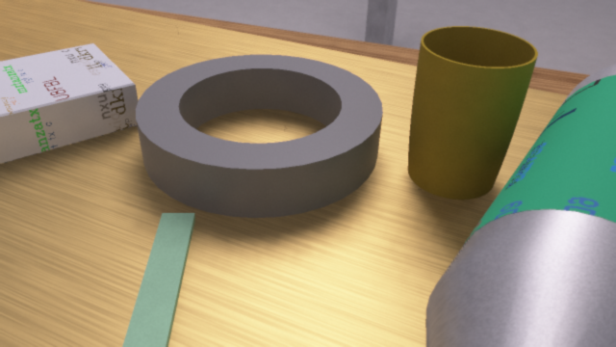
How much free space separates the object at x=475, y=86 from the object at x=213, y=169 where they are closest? 1.3cm
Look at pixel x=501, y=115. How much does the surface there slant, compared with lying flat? 88°
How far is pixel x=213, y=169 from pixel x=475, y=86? 10.4cm
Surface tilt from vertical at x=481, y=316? 44°
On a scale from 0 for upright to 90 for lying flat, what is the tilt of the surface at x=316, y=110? 0°
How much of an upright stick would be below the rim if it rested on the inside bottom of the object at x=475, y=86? 6.0cm
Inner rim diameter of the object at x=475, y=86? 4.3cm
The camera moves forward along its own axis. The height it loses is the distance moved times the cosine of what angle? 55°
